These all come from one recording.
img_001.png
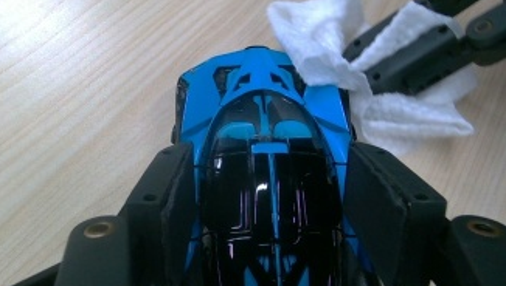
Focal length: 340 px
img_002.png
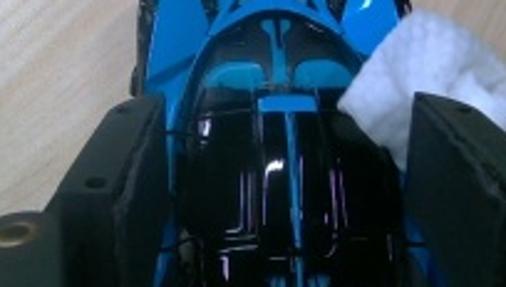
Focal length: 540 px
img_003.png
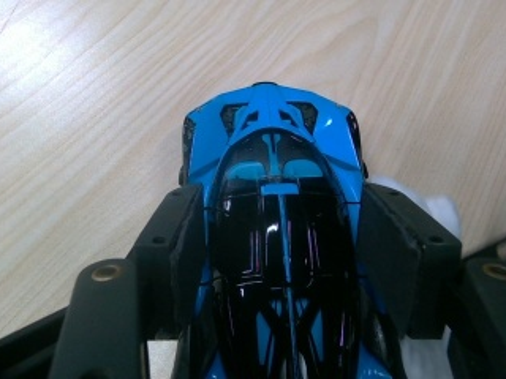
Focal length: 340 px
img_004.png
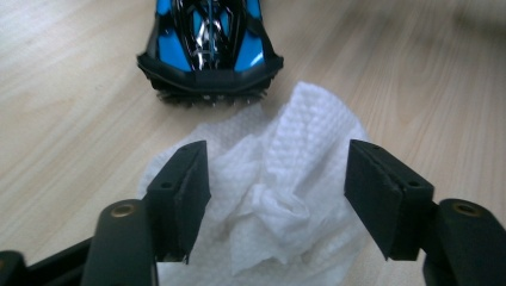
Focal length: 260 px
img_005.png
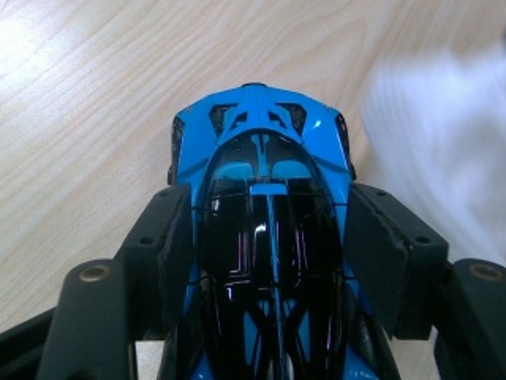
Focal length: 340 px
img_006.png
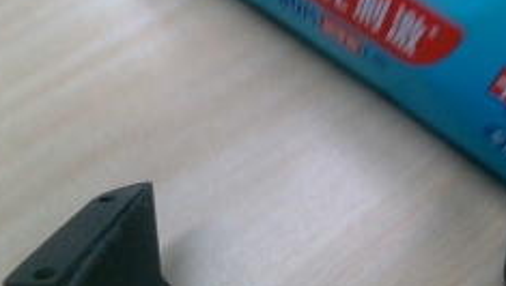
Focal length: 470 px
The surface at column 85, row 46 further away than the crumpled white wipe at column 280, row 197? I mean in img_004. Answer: Yes.
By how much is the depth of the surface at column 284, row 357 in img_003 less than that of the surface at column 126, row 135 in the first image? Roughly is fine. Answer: 3 inches.
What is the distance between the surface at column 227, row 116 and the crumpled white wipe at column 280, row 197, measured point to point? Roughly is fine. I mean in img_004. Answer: 3 inches.
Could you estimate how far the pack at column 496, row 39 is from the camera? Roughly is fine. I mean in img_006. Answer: 5 inches.
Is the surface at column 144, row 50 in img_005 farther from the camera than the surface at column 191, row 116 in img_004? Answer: Yes.
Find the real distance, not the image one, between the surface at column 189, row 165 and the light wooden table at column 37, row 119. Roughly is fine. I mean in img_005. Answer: 4 inches.
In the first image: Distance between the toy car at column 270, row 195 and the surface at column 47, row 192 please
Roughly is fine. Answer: 4 inches.
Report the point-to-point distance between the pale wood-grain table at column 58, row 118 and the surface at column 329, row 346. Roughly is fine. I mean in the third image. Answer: 6 inches.
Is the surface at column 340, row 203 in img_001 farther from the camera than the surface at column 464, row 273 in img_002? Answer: Yes.
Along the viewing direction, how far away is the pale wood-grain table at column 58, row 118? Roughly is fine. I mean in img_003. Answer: 6 inches.
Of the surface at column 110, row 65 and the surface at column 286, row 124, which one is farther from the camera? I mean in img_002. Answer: The surface at column 110, row 65.
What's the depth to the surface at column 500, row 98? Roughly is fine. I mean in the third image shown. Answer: 7 inches.
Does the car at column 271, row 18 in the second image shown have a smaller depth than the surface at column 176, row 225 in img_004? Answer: No.
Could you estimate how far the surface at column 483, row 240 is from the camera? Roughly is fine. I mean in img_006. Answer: 5 inches.
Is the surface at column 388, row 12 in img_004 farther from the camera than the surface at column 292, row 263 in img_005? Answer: Yes.
